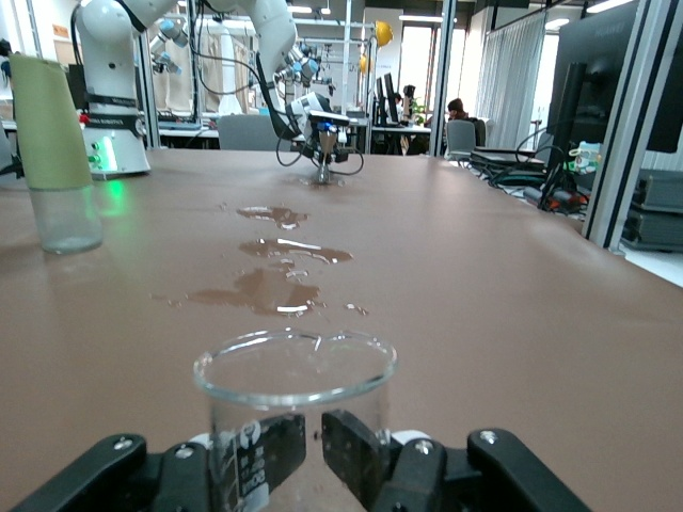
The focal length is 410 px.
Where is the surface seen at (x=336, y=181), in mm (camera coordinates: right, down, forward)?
(-20, -202, 1100)

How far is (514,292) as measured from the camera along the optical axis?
18.73 inches

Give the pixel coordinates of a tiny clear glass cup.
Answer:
[294, 373]

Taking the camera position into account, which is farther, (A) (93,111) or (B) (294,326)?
(A) (93,111)

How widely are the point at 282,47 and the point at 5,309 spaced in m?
0.890

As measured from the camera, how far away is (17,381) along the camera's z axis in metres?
0.300

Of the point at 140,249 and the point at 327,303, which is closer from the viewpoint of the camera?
the point at 327,303

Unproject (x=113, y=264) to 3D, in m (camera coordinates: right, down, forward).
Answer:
(-0.287, 0.008, 0.511)

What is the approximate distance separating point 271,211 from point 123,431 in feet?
1.832

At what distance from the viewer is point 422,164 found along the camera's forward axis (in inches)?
58.57

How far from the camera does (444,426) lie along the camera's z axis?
0.274 m

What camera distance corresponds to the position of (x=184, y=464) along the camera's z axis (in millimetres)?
106

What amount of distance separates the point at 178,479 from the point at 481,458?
7.4cm

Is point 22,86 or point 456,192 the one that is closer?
point 22,86

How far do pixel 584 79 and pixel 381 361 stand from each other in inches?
46.46

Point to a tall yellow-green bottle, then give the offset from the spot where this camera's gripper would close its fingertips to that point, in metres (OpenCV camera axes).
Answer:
(50, 143), offset (-0.342, -0.197, 0.328)

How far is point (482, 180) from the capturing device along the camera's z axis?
122.7 cm

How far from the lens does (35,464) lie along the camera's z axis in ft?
0.766

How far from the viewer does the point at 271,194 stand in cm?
91.1
